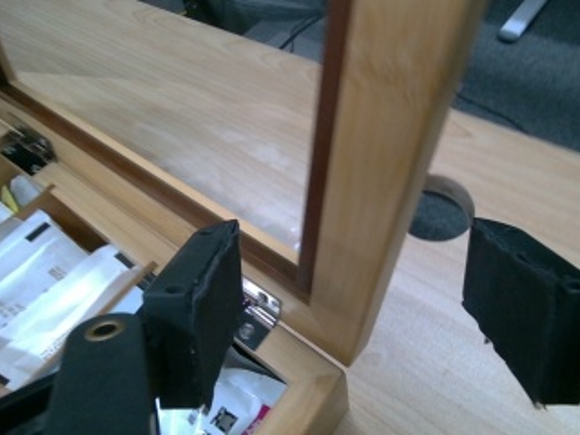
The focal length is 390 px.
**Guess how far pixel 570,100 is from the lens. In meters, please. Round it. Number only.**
1.12

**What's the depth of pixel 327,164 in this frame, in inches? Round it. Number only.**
3

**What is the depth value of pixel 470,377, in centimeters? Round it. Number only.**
18

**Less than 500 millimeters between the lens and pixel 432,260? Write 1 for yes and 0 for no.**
1

